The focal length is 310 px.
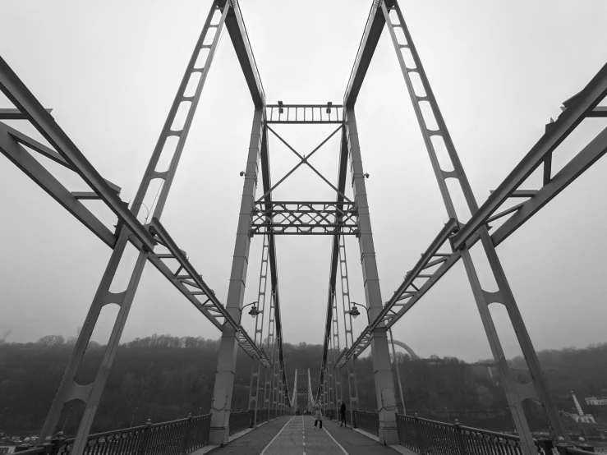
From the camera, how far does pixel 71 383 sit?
16.4ft

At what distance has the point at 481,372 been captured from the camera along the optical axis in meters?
12.7

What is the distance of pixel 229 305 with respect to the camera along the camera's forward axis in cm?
1378

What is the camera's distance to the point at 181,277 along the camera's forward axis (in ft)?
31.1

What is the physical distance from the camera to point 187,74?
31.2 ft

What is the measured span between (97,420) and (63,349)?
42.2m

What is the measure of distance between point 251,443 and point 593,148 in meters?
14.4

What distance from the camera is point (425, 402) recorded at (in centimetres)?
2623

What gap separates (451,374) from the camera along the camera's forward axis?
17984 mm

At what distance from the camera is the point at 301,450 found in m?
11.0

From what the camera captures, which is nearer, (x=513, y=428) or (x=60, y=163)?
(x=60, y=163)

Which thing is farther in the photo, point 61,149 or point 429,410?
point 429,410

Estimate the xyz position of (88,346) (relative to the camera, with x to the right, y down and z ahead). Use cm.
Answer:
(-380, 209, 549)

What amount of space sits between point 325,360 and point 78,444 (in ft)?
180

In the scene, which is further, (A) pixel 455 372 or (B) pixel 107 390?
(B) pixel 107 390

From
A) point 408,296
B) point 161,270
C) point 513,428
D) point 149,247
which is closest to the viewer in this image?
point 513,428

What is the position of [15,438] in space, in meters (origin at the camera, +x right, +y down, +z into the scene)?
(-18.33, 13.44, 19.78)

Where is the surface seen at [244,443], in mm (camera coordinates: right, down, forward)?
(-2349, 8596, 12359)

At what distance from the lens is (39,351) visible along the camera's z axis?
11555 mm

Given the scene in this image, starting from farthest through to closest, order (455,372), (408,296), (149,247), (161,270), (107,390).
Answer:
(107,390) > (455,372) > (408,296) > (161,270) > (149,247)

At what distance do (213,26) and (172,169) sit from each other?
6.92m

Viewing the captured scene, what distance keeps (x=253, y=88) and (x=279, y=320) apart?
123 ft

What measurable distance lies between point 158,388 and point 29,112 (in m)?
41.6
